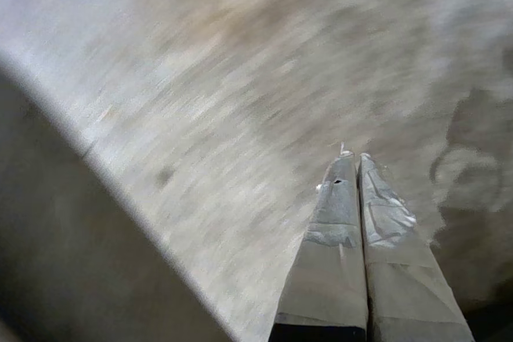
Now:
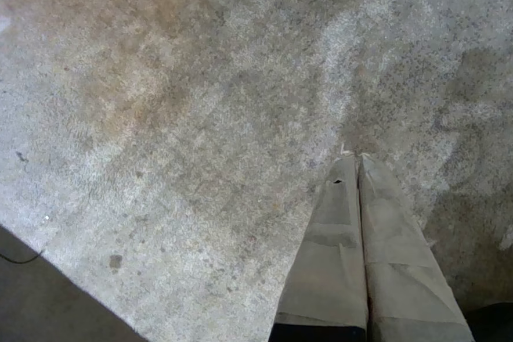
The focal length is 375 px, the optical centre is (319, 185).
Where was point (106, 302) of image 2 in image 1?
[143, 215]
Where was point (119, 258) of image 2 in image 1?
[169, 173]
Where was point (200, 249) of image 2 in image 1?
[257, 182]
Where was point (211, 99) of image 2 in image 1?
[312, 28]
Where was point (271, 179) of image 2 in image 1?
[351, 126]
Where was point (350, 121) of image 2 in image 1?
[446, 86]
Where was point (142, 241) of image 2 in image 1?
[199, 160]
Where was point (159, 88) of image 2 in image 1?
[261, 4]
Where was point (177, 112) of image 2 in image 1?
[273, 33]
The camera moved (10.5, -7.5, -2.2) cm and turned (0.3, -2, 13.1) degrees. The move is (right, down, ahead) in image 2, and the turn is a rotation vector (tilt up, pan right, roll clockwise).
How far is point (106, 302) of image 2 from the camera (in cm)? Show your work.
In image 1: (143, 215)
Lens distortion: small
Without the rotation = (143, 215) rotated by (-0.3, 2, -13.1) degrees = (170, 254)
Shift in x = 170 − 106 = 64 px
Pixels from centre = 170 − 319 = -149 px
Depth = (focal length × move right − pixels from centre × move ahead) / shift = (375 × 10.5 − (-149) × (-2.2)) / 64 = (3937.5 − 327.8) / 64 = 3609.7 / 64 = 56.4 cm
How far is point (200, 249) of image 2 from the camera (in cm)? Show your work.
In image 1: (257, 182)
Lens distortion: small
Without the rotation = (257, 182) rotated by (-0.3, 2, -13.1) degrees = (271, 197)
Shift in x = 271 − 200 = 71 px
Pixels from centre = 271 − 319 = -48 px
Depth = (focal length × move right − pixels from centre × move ahead) / shift = (375 × 10.5 − (-48) × (-2.2)) / 71 = (3937.5 − 105.6) / 71 = 3831.9 / 71 = 54.0 cm
